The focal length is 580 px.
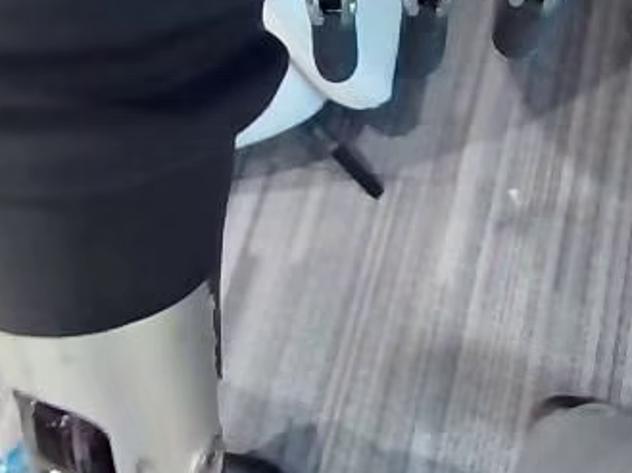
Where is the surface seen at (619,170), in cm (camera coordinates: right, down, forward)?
(33.4, -7.3, 62.2)

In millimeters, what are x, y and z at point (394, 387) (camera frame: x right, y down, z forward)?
(88, 166, 663)

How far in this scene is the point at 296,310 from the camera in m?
0.749

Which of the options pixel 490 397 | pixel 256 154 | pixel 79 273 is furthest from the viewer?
pixel 256 154

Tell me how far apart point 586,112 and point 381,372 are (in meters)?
0.384

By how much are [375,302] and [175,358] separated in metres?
0.640

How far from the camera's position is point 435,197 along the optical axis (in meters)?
0.710

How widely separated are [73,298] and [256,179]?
794 mm

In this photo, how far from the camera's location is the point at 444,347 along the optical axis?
65.2 centimetres

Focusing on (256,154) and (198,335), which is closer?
(198,335)

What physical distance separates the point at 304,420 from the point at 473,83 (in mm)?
466

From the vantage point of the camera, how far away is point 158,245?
0.064m

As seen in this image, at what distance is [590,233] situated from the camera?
61.8 centimetres

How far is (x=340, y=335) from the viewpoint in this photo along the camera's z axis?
712 millimetres

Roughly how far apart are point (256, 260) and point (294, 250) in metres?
0.059

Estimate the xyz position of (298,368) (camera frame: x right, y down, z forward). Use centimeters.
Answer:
(-2.1, 15.7, 72.2)

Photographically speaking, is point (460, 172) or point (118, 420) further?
point (460, 172)

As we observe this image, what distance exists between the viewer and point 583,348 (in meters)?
0.589

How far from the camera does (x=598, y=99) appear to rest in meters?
0.655

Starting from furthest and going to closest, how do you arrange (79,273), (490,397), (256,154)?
(256,154)
(490,397)
(79,273)

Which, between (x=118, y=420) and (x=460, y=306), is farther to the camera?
(x=460, y=306)

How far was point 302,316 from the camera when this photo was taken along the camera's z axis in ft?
2.433
